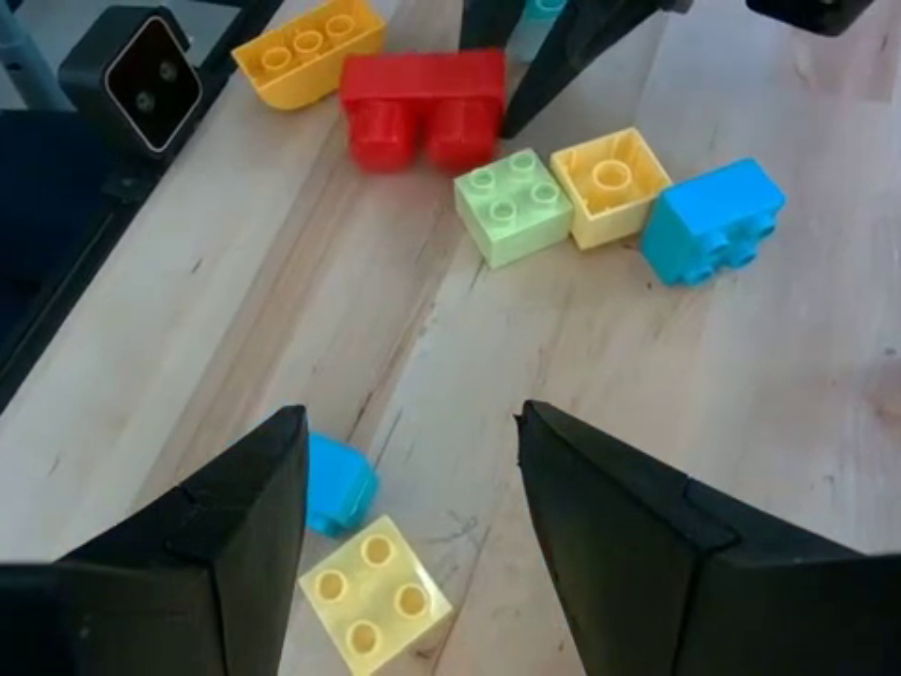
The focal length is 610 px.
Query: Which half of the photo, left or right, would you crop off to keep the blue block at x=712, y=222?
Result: Left.
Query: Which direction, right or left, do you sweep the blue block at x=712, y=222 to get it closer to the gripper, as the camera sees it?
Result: Left.
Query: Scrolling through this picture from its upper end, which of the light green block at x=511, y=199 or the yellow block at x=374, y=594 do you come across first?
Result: The light green block.
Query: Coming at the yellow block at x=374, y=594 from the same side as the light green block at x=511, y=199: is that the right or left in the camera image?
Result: Right.
